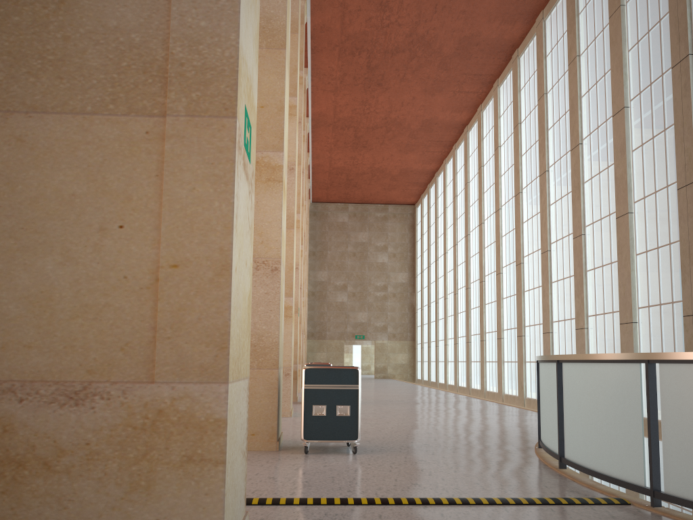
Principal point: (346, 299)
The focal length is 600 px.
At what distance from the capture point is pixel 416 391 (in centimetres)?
3344

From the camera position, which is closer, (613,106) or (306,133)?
(613,106)

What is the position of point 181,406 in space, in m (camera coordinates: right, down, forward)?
(-1.23, 0.80, 4.45)

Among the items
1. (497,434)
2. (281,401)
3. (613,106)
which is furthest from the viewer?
(613,106)

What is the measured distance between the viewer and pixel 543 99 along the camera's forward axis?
86.8ft

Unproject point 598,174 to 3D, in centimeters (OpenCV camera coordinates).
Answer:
(901, -446, 2140)

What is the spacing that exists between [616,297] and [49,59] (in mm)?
19194

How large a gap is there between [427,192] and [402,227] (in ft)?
22.1

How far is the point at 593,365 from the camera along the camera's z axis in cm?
814

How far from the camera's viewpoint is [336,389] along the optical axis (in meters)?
10.6

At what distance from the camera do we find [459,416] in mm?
18426

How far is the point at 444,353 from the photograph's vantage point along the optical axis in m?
45.3

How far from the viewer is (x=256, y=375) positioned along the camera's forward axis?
36.1 ft

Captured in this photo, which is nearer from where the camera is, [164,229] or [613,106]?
[164,229]

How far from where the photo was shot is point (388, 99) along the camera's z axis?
36.1m

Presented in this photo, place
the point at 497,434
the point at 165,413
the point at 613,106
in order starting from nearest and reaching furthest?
the point at 165,413 < the point at 497,434 < the point at 613,106

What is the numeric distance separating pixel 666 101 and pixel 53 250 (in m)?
18.0

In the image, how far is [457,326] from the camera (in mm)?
41750

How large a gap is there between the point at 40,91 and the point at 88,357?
6.91 ft

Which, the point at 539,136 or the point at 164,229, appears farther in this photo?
the point at 539,136

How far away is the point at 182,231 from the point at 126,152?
30.6 inches

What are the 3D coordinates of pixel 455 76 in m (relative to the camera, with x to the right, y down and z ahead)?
(6.04, -12.29, 33.09)

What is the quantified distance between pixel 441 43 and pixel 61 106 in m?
28.2
